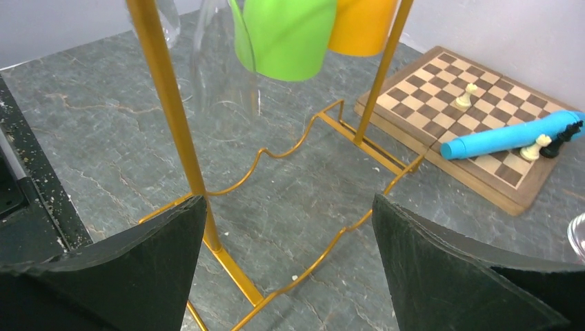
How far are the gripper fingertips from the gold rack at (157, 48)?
About 9 centimeters.
